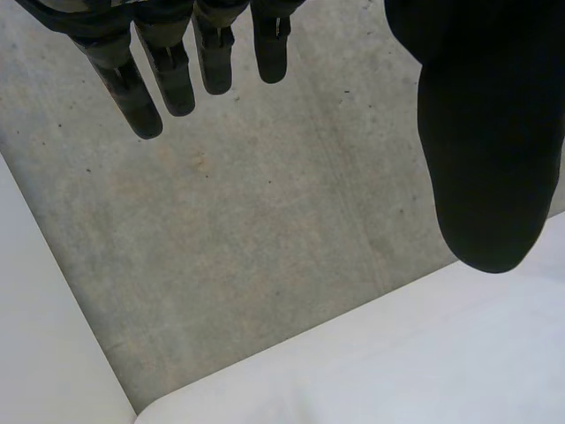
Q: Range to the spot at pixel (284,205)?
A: 0.701 m
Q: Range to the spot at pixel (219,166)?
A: 0.676 m
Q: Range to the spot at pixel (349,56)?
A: 0.688 m
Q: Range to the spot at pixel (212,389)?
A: 0.658 m
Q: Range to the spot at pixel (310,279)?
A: 0.724 m
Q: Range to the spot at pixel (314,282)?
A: 0.725 m
